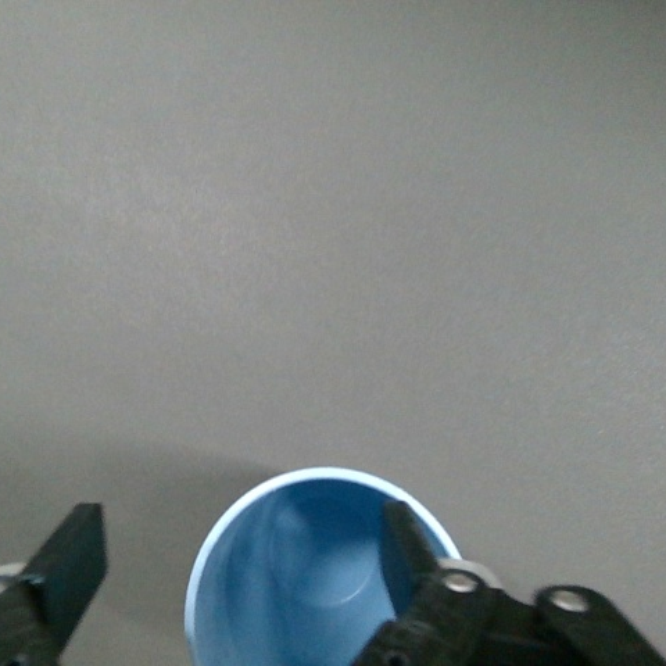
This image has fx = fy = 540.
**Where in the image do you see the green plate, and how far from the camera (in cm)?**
not found

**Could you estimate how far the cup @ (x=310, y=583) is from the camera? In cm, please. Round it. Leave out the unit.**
24

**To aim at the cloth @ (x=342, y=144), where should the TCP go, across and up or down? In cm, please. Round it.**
not visible

